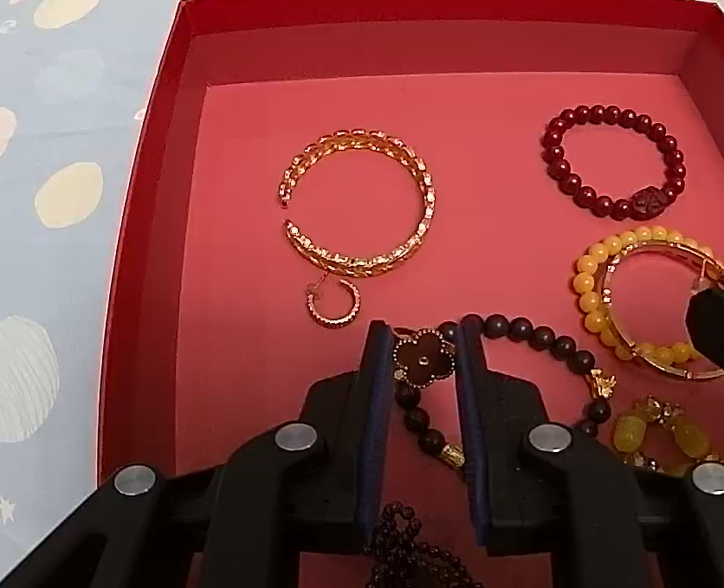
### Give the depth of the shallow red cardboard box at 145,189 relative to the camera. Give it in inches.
5.9

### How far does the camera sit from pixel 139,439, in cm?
13.3

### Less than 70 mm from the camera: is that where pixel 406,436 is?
no

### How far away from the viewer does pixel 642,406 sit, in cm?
15.7

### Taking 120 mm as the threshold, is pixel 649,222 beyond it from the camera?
yes

